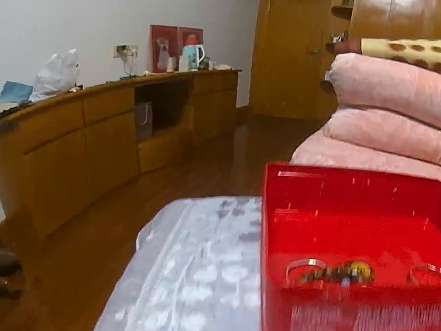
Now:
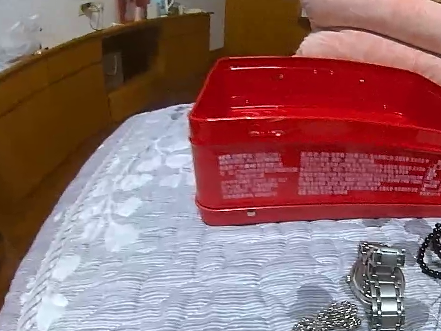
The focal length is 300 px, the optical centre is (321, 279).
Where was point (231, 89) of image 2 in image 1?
[275, 194]
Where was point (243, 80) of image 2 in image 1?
[287, 186]
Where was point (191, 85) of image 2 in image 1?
[217, 144]
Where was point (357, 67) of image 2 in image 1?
[391, 177]
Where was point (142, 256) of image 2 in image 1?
out of view
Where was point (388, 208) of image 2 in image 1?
out of view
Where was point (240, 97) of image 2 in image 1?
[284, 201]
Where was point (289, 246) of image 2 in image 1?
out of view
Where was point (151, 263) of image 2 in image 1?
out of view
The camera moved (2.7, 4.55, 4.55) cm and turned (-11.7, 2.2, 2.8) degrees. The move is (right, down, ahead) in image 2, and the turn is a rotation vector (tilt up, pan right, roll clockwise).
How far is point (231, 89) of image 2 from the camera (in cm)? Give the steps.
Same point in image 1: (275, 194)
Lens distortion: too large to triangulate
Estimated depth ≈ 28.7 cm
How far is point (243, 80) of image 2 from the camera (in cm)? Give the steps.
Same point in image 1: (287, 186)
Lens distortion: too large to triangulate
Estimated depth ≈ 28.2 cm
